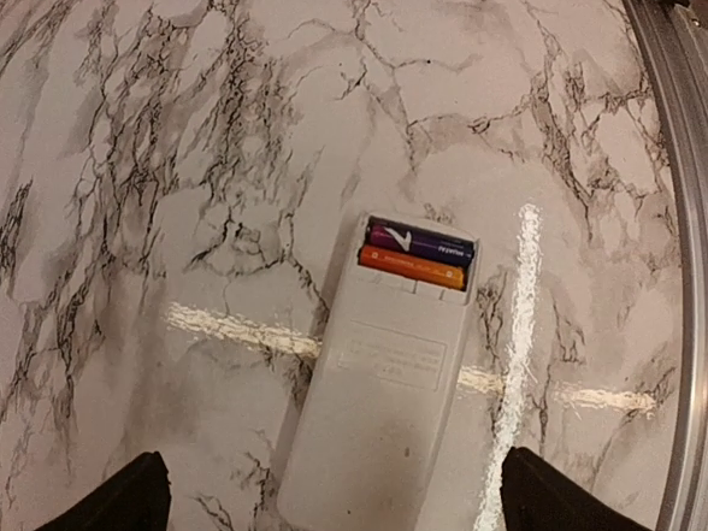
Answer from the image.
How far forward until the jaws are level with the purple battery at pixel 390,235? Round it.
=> 9 centimeters from the fingertips.
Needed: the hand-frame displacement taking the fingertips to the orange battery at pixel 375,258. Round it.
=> 2 centimeters to the right, 2 centimeters up and 9 centimeters forward to get there.
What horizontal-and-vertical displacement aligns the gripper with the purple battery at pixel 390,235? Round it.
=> Needs 2 centimeters to the right and 3 centimeters up to point at the purple battery at pixel 390,235.
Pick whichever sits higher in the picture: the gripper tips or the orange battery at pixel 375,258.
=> In the picture, the orange battery at pixel 375,258 appears higher than the gripper tips.
